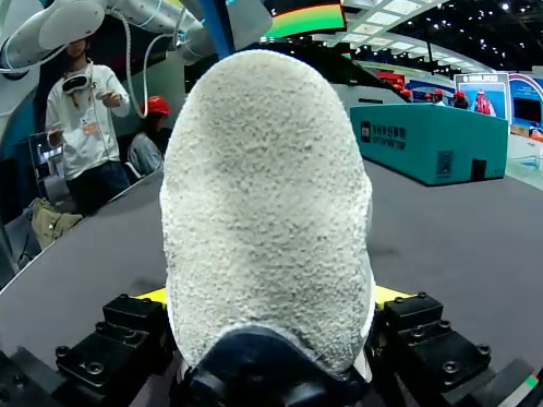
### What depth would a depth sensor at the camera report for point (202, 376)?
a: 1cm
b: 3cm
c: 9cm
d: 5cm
d

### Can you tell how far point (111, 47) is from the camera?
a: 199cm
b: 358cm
a

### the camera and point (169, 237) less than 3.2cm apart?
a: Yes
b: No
b

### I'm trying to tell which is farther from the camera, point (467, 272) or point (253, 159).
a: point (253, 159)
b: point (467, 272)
b

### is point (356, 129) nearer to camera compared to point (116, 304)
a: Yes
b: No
b

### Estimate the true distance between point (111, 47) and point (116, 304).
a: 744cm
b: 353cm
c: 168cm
b

